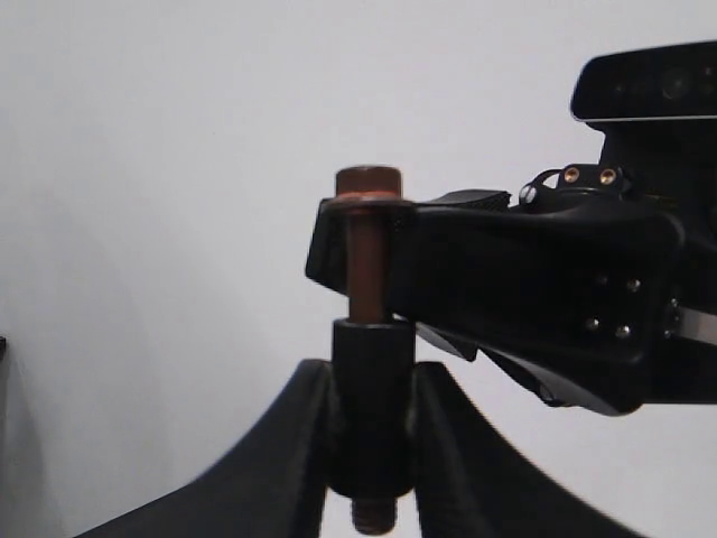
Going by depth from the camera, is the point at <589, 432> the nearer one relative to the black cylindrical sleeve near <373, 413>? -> No
